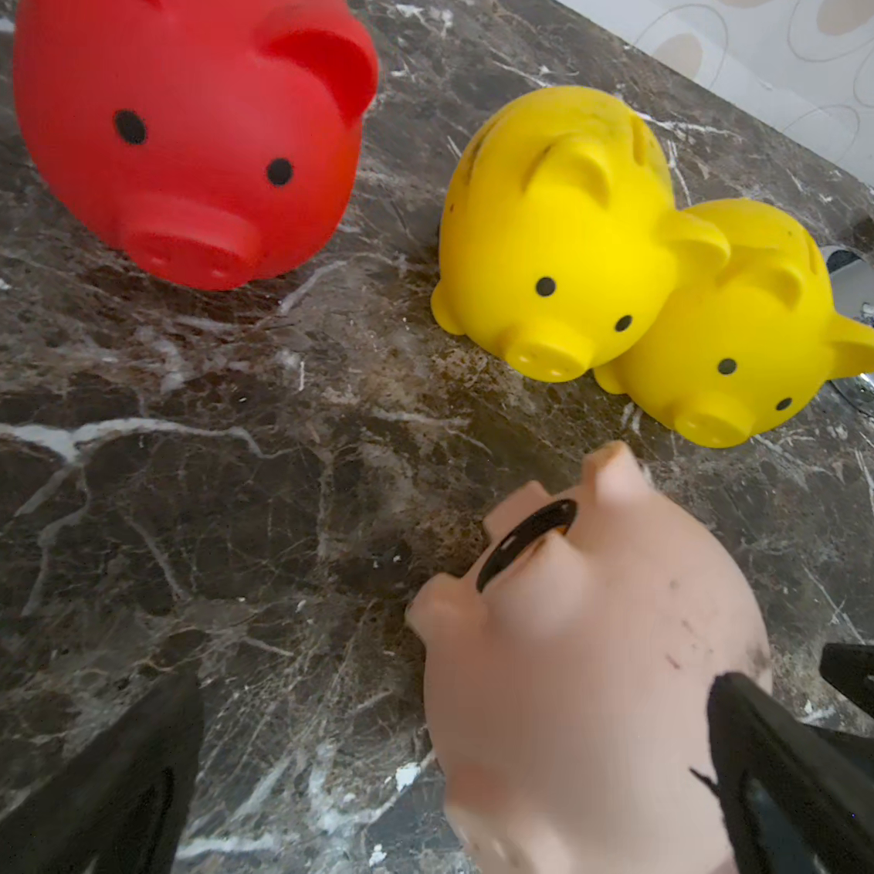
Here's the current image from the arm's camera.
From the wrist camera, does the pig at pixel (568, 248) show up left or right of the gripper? Right
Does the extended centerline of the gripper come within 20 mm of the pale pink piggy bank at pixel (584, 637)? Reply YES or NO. NO
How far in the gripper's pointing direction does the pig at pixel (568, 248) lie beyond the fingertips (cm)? 12.8 cm
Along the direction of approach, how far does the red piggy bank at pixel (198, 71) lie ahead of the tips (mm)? 88 mm
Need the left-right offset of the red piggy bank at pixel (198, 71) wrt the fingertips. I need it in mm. Left: 63 mm
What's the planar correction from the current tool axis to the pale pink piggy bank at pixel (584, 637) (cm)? Right: 3.4 cm, down: 2.2 cm
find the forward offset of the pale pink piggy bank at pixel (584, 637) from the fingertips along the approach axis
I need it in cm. 3.3 cm
